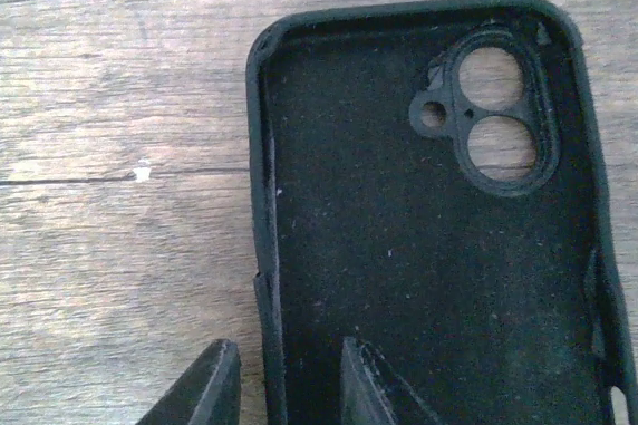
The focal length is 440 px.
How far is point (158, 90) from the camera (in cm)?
11.0
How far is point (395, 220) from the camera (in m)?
0.102
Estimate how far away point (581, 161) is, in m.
0.103
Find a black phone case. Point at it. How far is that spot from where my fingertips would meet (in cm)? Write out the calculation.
Where the fingertips would meet: pixel (290, 365), depth: about 9.5 cm
Black phone case: pixel (472, 280), depth: about 10.1 cm
Forward = object depth - fingertip depth = 10.1 - 9.5 = 0.6 cm
Right of the fingertips: about 4.2 cm
Down from the fingertips: about -1.8 cm
Distance = sqrt(forward^2 + right^2 + down^2) = sqrt(0.6^2 + 4.2^2 + (-1.8)^2) = 4.6 cm
